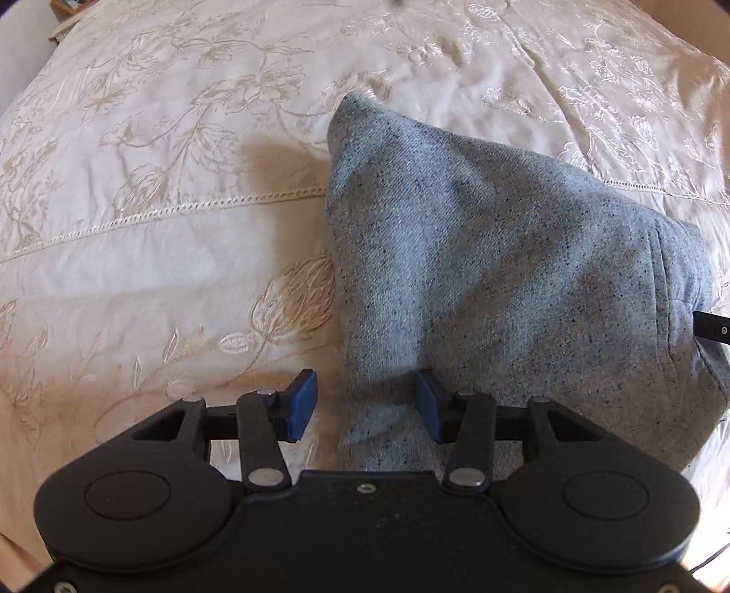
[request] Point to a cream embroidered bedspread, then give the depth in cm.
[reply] (160, 228), 17 centimeters
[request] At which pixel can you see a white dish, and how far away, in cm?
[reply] This image doesn't seem to have a white dish in it.
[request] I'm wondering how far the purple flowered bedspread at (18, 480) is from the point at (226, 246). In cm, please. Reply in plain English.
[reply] There isn't a purple flowered bedspread in this view.
